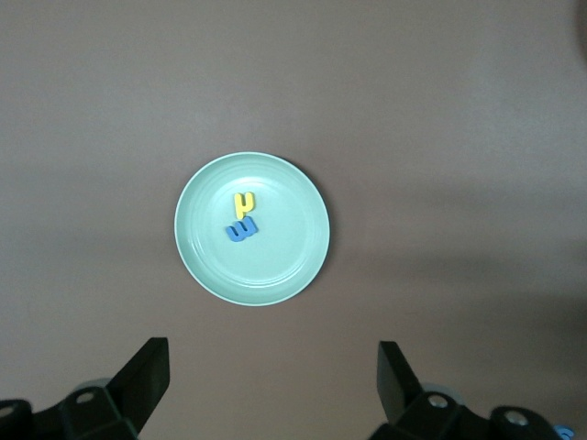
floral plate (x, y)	No floral plate in this image
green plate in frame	1
